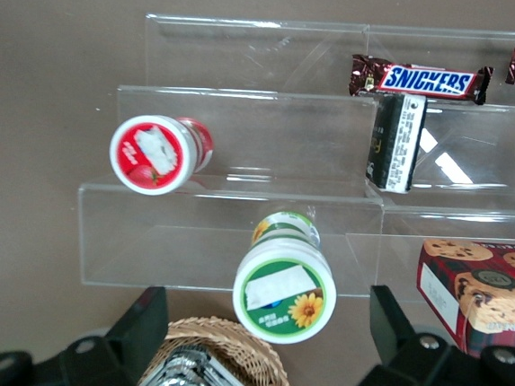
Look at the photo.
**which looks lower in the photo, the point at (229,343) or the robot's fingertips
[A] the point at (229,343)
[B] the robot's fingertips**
A

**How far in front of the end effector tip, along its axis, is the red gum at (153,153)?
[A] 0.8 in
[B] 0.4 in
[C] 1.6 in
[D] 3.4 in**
D

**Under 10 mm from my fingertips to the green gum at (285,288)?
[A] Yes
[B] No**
B

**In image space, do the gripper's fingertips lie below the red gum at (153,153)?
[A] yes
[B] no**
A

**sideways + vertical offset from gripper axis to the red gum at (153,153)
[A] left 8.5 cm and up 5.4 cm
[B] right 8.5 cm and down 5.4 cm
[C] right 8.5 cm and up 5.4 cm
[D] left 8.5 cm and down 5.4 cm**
A

